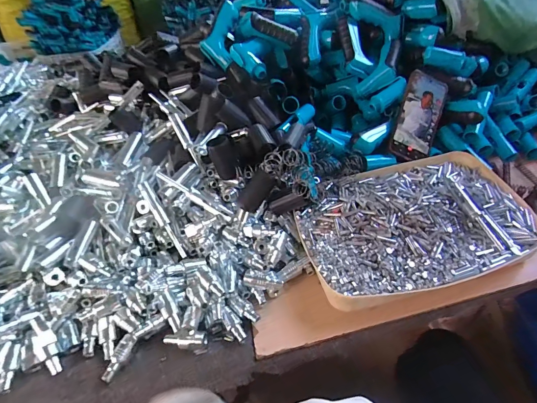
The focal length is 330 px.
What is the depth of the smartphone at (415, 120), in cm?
60.2
